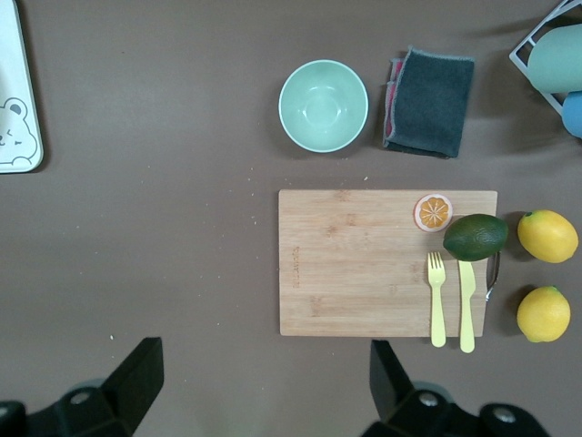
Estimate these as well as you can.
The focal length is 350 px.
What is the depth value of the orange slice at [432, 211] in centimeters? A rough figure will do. 53
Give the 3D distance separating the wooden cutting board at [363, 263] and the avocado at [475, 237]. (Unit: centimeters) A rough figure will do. 16
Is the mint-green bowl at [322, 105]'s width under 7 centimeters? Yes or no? No
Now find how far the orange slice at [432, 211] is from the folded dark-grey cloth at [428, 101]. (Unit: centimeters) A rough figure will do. 16
